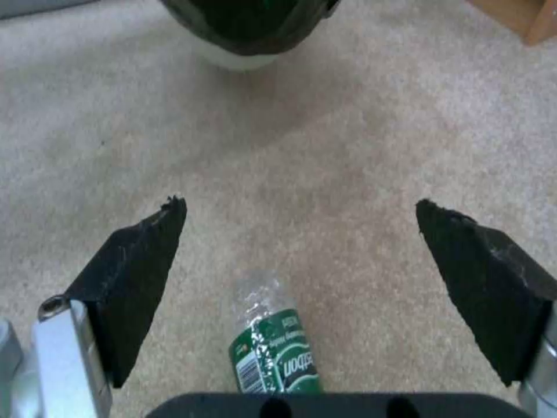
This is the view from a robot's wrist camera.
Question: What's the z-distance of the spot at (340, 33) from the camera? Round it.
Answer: 51 centimeters.

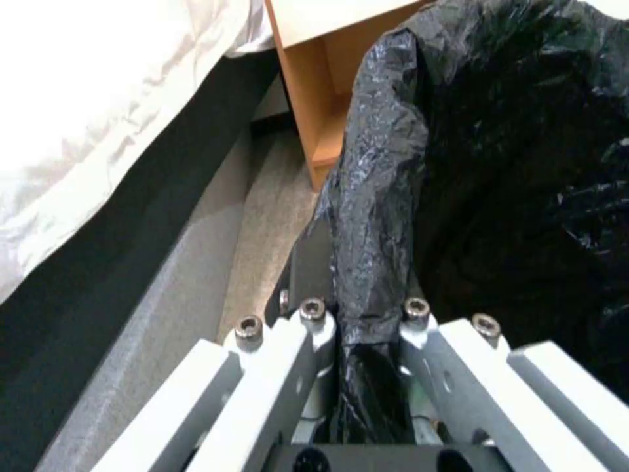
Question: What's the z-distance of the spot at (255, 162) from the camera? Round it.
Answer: 104 centimeters.

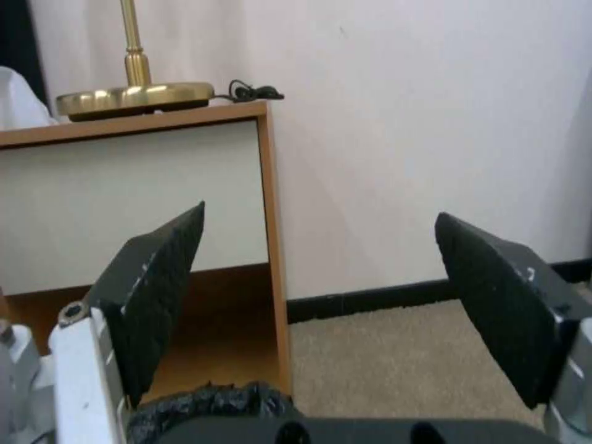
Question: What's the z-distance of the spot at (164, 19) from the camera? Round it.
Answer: 63 centimeters.

